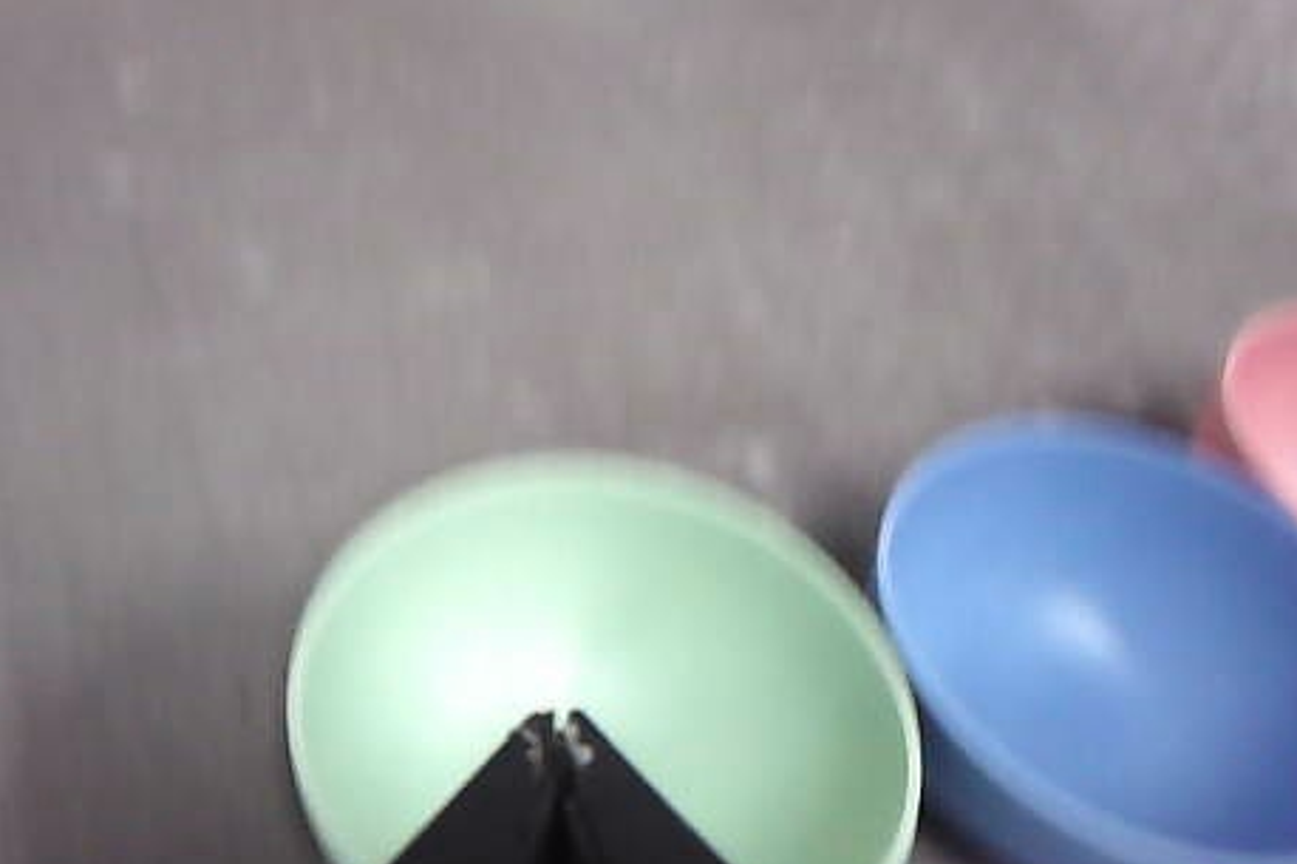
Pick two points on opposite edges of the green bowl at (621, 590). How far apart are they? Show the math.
True size ≈ 15.1 cm
Edges: (295, 648), (913, 723)
Size in pixels = √((913 − 295)² + (723 − 648)²) = 623 px
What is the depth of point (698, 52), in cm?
66.1
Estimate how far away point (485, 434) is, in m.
0.458
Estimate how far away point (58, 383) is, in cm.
44.7
